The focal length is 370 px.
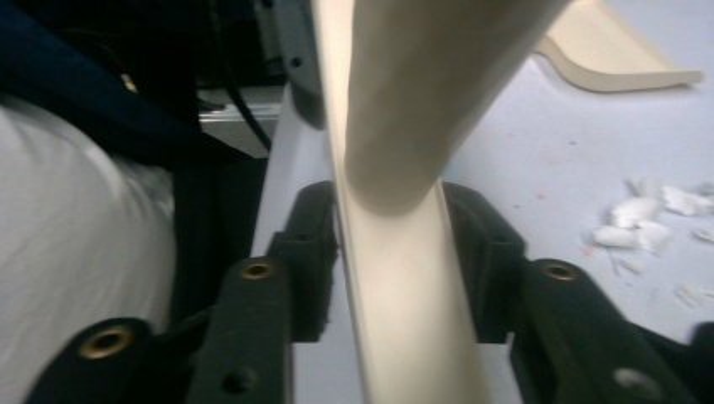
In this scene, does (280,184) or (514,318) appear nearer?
(514,318)

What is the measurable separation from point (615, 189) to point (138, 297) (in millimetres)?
308

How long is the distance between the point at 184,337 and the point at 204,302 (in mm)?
196

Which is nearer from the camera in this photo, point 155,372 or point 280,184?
point 155,372

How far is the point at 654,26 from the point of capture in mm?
369

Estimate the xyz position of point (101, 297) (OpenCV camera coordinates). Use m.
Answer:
(-0.142, 0.053, 0.203)

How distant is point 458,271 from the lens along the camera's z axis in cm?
8.8

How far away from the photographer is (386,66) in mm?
62

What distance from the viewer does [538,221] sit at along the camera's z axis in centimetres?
22.3

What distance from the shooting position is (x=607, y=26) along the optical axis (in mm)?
371

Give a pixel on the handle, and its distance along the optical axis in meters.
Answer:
(421, 101), 0.064 meters

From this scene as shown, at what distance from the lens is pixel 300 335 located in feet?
0.255

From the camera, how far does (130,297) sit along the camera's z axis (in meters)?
0.216

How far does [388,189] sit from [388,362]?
39 millimetres

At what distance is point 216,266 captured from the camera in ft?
0.863

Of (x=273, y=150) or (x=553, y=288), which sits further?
(x=273, y=150)

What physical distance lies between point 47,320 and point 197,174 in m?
0.164

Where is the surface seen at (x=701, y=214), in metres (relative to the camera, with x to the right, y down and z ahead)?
(0.211, 0.008, 0.222)
